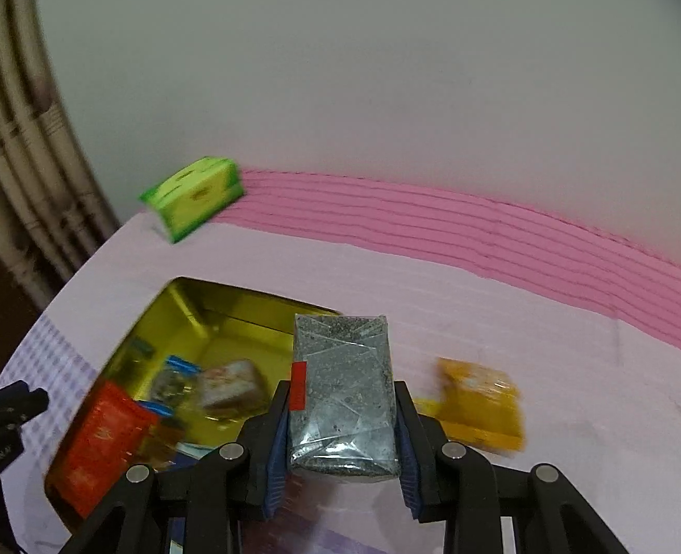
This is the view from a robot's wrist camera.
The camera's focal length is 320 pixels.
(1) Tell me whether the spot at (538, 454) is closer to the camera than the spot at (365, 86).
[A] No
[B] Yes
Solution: [B] Yes
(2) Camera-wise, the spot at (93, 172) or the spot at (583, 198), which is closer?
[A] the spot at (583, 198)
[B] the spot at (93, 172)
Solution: [A] the spot at (583, 198)
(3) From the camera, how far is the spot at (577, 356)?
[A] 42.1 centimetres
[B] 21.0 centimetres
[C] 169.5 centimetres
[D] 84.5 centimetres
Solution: [B] 21.0 centimetres
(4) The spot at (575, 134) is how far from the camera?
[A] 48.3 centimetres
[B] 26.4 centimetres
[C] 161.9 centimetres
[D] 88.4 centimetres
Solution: [B] 26.4 centimetres
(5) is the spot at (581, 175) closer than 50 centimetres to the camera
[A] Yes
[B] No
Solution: [A] Yes
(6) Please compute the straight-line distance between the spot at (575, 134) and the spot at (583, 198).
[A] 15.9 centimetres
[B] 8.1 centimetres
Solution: [B] 8.1 centimetres
